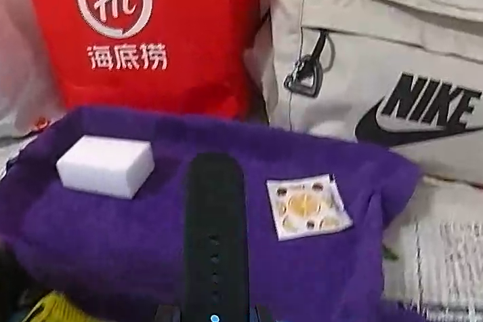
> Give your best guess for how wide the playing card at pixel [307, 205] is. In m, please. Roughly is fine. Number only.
0.06
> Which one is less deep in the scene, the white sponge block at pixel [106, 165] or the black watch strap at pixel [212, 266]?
black watch strap
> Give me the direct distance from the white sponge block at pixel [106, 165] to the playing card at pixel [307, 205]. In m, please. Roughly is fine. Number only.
0.18
